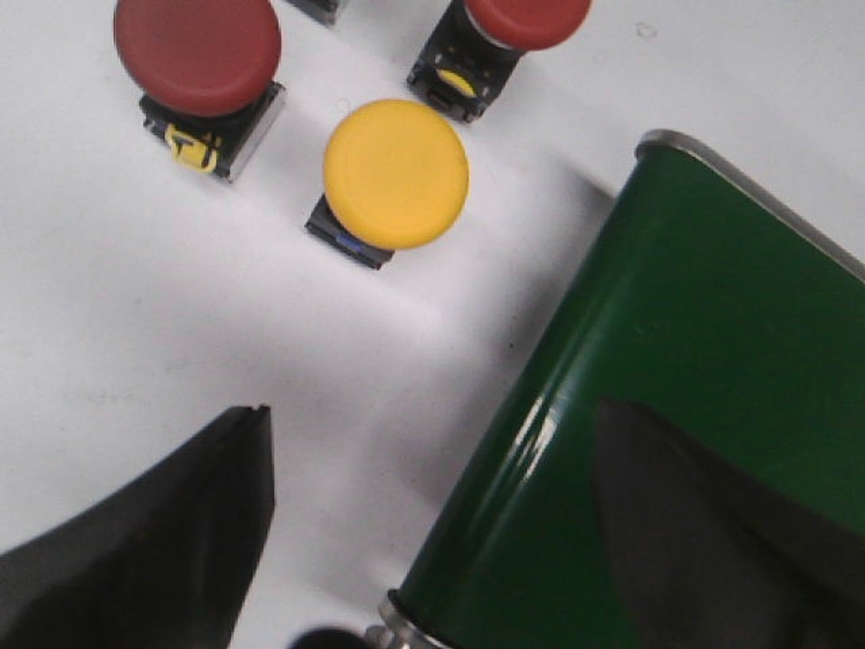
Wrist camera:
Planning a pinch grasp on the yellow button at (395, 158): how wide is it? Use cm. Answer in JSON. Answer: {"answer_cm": 3.7}
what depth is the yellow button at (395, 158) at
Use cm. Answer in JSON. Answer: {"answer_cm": 17.0}
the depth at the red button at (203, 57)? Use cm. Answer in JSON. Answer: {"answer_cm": 15.9}
